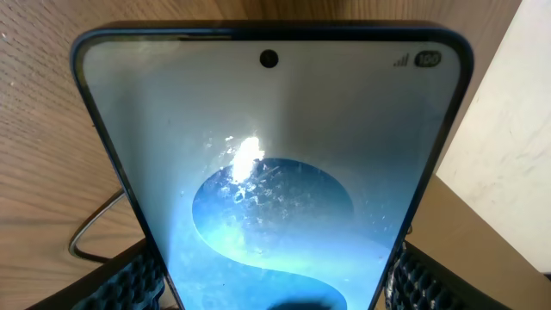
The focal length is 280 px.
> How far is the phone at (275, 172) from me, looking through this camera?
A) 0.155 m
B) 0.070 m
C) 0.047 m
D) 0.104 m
B)
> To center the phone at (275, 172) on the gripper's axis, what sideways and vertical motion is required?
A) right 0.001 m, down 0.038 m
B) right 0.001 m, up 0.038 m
B)
